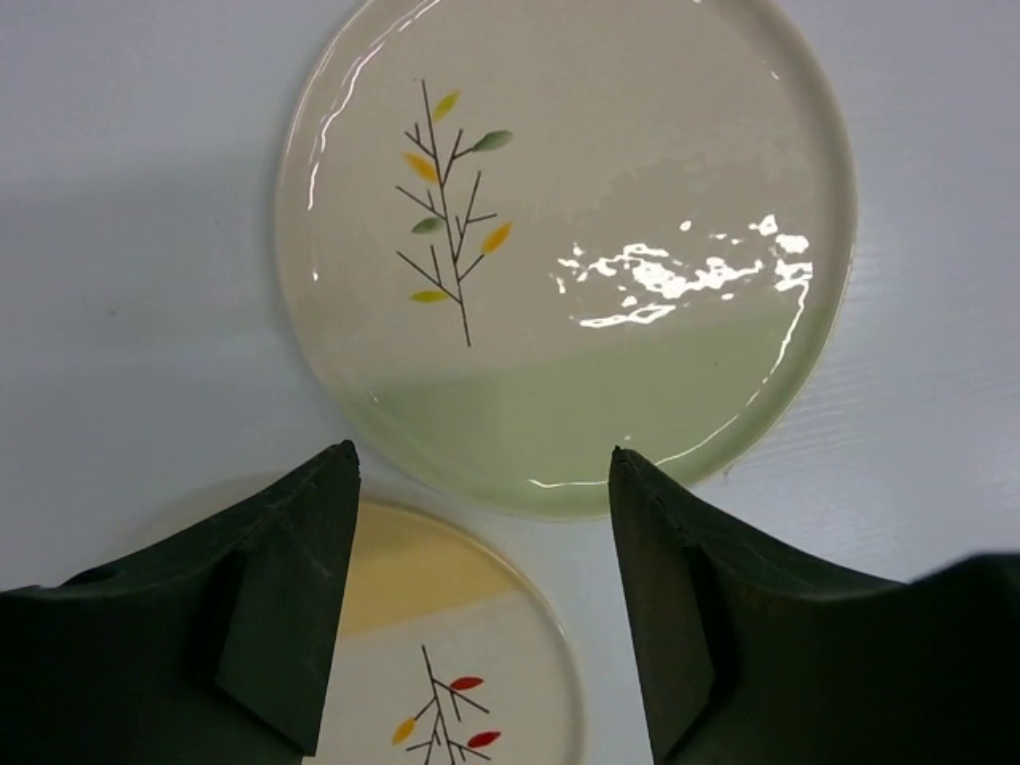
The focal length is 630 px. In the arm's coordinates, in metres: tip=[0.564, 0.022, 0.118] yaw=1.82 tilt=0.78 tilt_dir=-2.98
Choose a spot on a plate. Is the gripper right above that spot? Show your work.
Plate: pixel (564, 219)
Going straight down, the gripper lands at: (476, 410)
Error right in the image ≈ 0.033 m
Error up in the image ≈ 0.070 m
Image right, in the arm's axes = (cos(yaw), sin(yaw)) = (cos(1.82), sin(1.82)) = (-0.247, 0.969)
Image up, in the arm's axes = (-sin(yaw), cos(yaw)) = (-0.969, -0.247)
Move = error right × image right + error up × image up = 0.033 × (-0.247, 0.969) + 0.070 × (-0.969, -0.247) = (-0.076, 0.015) m
New position = tip + move = (0.564, 0.022) + (-0.076, 0.015) = (0.488, 0.037) m
Distance to move = √((-0.076)² + 0.015²) = 0.077 m
Lined up (within 0.02 m)? 0.077 ≥ 0.02, so no
